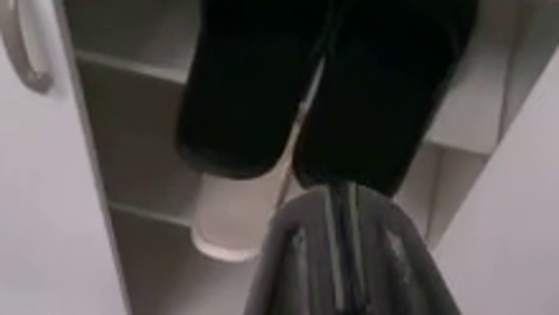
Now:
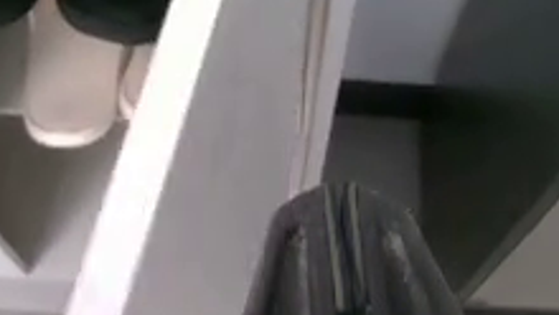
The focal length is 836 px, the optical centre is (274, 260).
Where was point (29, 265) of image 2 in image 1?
out of view
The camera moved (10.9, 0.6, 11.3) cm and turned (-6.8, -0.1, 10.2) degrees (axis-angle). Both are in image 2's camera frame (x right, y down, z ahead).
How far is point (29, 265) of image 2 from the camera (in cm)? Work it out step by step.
Same point in image 1: out of view, so can't triangulate
Estimated depth ≈ 88.9 cm
